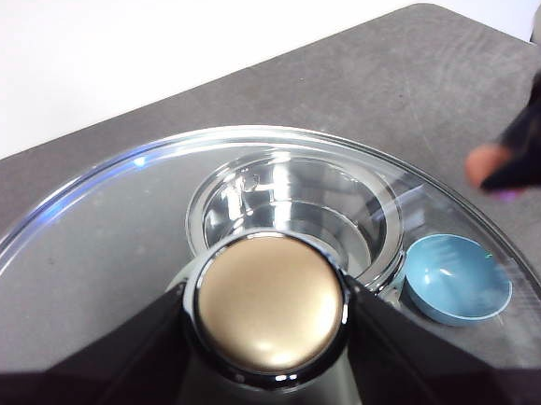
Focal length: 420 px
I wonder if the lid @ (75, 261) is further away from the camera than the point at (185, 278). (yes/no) Yes
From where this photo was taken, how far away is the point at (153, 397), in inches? 3.7 inches
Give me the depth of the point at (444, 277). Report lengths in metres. 0.541 metres
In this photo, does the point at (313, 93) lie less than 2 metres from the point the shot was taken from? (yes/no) Yes
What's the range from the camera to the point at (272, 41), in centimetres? 95.3 centimetres
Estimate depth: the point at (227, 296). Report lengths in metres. 0.101 metres
